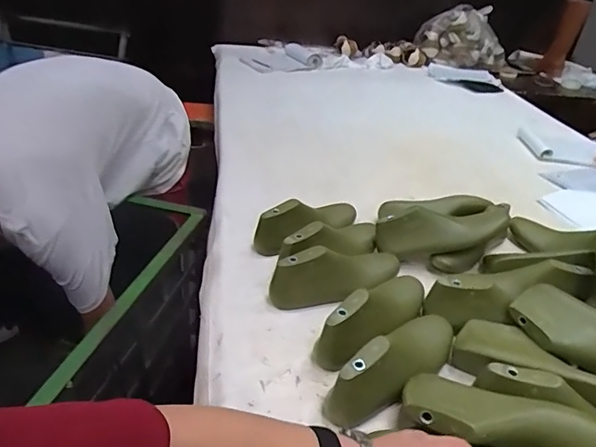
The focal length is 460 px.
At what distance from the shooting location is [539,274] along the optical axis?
0.83m

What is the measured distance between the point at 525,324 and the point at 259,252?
472mm

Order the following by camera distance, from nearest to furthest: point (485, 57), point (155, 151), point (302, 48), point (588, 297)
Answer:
point (588, 297), point (155, 151), point (302, 48), point (485, 57)

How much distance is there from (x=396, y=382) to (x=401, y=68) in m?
1.89

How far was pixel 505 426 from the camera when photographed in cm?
54.3

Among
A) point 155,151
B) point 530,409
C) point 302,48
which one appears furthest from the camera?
point 302,48

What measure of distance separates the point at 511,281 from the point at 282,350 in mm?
449

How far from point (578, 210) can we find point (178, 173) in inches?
40.50

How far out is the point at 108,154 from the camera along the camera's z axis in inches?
39.70

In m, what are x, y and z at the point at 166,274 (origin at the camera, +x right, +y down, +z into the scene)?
(-0.258, 0.100, 0.903)

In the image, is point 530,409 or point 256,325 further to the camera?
point 256,325

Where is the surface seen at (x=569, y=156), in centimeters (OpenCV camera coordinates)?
(87.6, -21.6, 148.8)

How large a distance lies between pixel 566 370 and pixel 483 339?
0.11m

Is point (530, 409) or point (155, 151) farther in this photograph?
point (155, 151)

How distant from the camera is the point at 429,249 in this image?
90.7 cm

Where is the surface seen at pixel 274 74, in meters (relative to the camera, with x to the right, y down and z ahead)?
(-0.101, -0.629, 1.950)

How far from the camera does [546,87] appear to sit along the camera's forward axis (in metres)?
2.34

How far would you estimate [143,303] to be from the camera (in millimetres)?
832

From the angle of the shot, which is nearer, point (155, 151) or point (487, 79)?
point (155, 151)

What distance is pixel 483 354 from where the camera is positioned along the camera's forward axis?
0.68 m

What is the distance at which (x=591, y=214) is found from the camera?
1.19 meters

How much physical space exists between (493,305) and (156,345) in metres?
0.65

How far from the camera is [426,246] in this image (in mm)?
901
